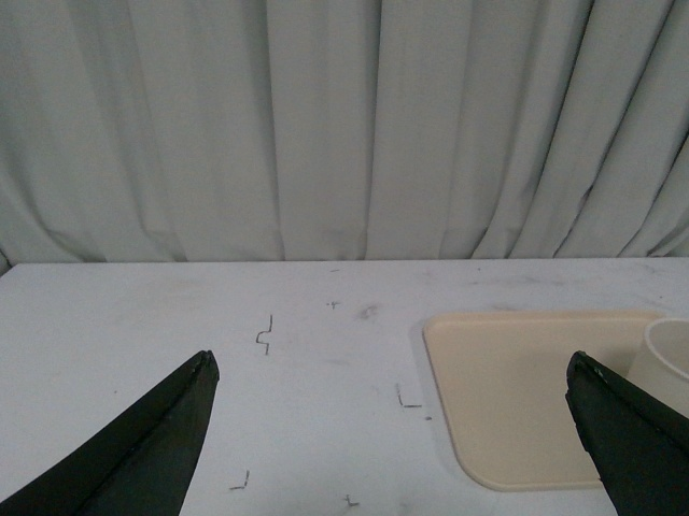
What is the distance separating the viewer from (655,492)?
7.6cm

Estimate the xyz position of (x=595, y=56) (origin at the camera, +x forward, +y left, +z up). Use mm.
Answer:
(452, -268, 221)

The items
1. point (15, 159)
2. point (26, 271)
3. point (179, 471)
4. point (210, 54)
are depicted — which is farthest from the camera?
point (26, 271)

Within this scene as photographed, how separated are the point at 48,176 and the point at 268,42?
0.333 metres

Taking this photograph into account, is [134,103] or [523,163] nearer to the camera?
[134,103]

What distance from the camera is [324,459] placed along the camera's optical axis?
0.356 metres

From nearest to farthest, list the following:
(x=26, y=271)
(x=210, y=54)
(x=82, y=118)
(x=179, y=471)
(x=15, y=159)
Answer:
(x=179, y=471) < (x=210, y=54) < (x=82, y=118) < (x=15, y=159) < (x=26, y=271)

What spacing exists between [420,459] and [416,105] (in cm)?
36.2

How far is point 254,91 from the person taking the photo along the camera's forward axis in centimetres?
47.7

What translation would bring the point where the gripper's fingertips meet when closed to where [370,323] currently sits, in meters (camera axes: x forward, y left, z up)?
(0.410, -0.023, -0.048)

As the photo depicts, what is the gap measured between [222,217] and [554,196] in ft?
1.438

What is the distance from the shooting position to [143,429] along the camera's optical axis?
2.84 inches

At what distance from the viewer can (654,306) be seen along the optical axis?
540mm

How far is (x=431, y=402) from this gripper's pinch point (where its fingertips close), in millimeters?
333

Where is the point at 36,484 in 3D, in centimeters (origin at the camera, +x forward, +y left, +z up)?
(6.2, 4.5, -3.2)

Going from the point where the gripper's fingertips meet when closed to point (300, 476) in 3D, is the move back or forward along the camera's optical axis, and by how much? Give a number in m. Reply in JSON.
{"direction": "forward", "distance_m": 0.240}

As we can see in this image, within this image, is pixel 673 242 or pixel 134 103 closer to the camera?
pixel 134 103

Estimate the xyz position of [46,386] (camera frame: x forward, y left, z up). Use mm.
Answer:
(427, 298, -123)

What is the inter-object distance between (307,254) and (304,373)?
216 mm

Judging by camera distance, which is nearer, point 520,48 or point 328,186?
point 520,48

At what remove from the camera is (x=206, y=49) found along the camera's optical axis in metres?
0.447

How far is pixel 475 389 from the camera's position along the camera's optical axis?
419 mm

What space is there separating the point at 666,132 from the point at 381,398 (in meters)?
0.454

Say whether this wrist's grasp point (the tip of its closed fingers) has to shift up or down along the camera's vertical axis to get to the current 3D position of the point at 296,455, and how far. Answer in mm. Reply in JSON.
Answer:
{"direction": "down", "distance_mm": 139}

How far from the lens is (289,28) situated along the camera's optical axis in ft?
1.419

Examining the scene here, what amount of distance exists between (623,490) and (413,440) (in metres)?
0.308

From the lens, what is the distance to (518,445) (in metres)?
0.363
